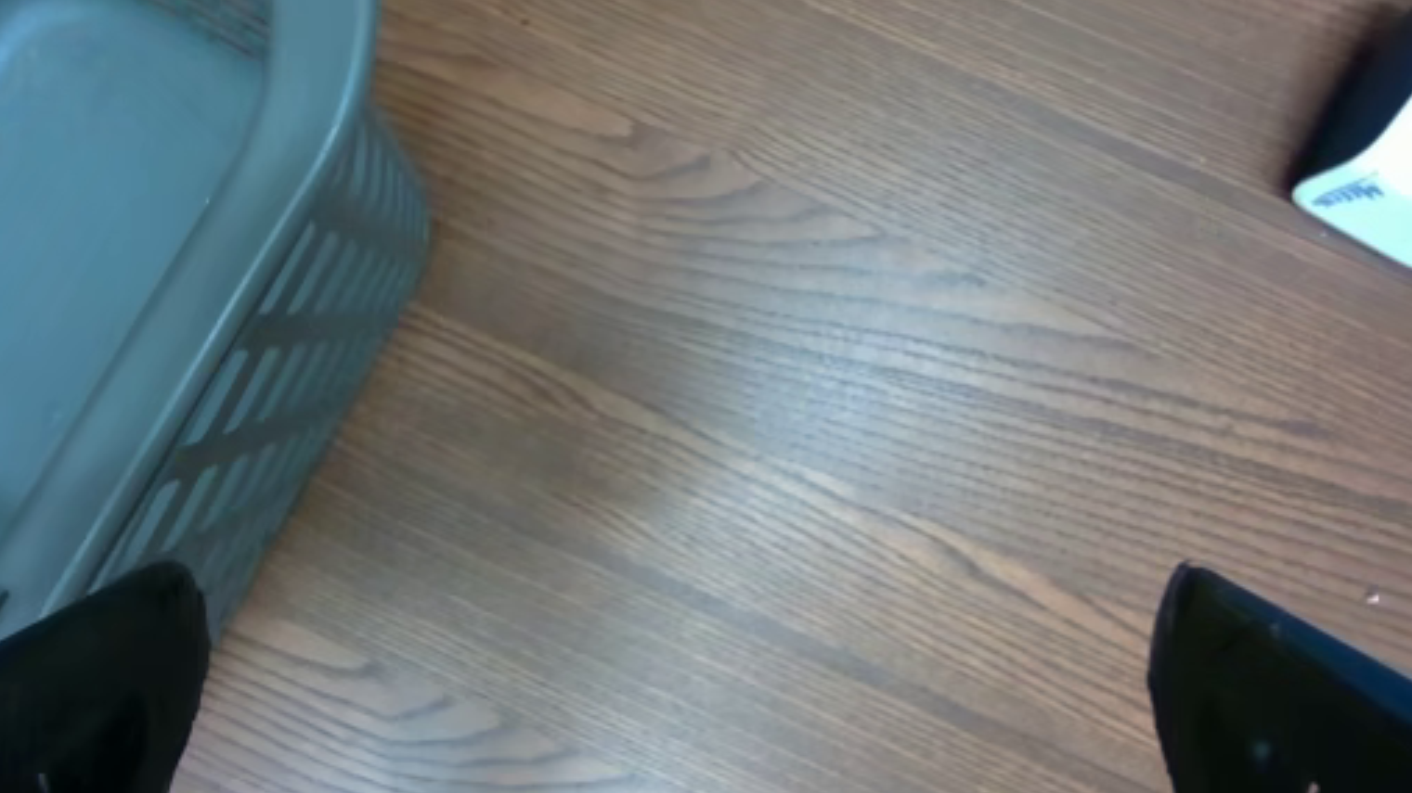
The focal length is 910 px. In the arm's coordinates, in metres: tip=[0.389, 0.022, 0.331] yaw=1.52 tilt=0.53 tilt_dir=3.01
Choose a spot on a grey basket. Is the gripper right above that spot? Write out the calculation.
Grey basket: pixel (98, 207)
Where the gripper would land: (635, 422)
Gap right in the image ≈ -0.259 m
Gap up in the image ≈ 0.099 m
Image right, in the arm's axes = (cos(yaw), sin(yaw)) = (cos(1.52), sin(1.52)) = (0.051, 0.999)
Image up, in the arm's axes = (-sin(yaw), cos(yaw)) = (-0.999, 0.051)
Move = gap right × image right + gap up × image up = -0.259 × (0.051, 0.999) + 0.099 × (-0.999, 0.051) = (-0.112, -0.254) m
Goal = tip + move = (0.389, 0.022) + (-0.112, -0.254) = (0.277, -0.232) m
Length of the move = √((-0.112)² + (-0.254)²) = 0.278 m
Lined up (within 0.02 m)? 0.278 ≥ 0.02, so no
